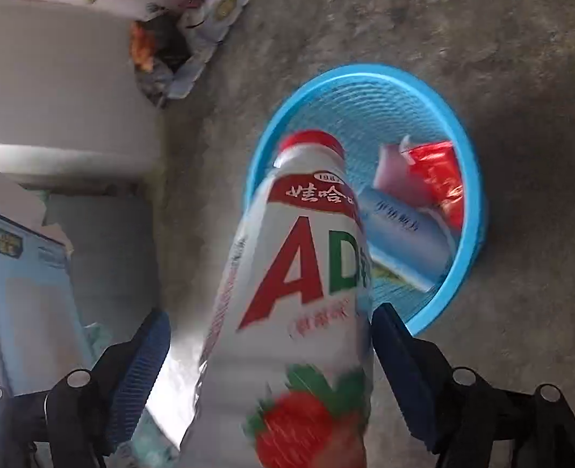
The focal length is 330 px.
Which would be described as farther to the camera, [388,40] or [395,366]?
[388,40]

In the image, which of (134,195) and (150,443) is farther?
(134,195)

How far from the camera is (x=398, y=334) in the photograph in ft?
0.32

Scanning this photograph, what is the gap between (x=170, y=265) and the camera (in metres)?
1.05

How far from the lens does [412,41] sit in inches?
17.00

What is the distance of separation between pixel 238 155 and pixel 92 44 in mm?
867

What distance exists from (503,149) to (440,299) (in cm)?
26.7

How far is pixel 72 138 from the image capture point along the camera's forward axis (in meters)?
0.91

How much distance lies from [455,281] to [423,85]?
14.0 centimetres

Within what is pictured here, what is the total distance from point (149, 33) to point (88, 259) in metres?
0.75

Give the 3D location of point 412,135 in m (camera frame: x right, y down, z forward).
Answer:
(0.153, -0.118, 0.368)

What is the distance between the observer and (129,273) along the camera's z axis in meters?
1.07

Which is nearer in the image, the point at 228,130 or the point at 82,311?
the point at 228,130

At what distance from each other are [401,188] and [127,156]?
0.99 meters

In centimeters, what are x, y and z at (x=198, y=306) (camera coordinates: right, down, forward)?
(-25.2, 20.8, 90.2)

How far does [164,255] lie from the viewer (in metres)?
1.09

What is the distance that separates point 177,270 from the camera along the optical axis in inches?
39.68

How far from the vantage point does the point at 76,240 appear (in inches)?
37.74

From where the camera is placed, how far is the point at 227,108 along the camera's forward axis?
810 millimetres

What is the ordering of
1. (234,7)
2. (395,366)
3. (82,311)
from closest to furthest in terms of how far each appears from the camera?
(395,366) → (234,7) → (82,311)

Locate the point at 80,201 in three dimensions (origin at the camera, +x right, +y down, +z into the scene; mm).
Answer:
(-729, -111, 998)

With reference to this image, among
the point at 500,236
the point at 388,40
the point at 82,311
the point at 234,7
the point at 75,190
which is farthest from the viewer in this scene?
the point at 75,190

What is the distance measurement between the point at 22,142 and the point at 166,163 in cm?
52.7
